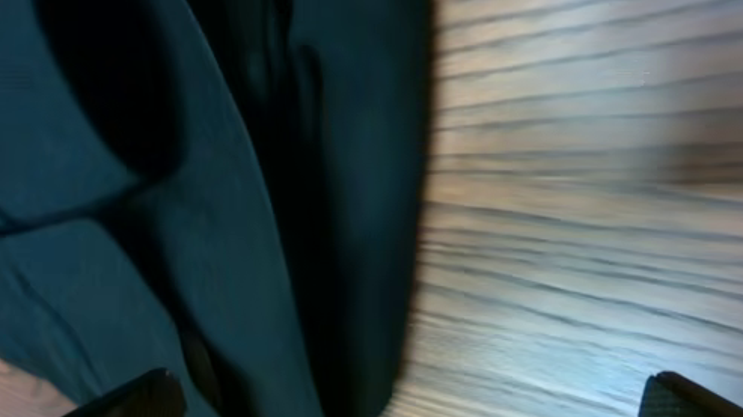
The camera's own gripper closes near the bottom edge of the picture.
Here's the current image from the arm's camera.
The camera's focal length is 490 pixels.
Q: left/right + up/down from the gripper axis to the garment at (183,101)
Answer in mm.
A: You'd move 62 mm left and 45 mm up.
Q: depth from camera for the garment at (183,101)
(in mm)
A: Approximately 131 mm.
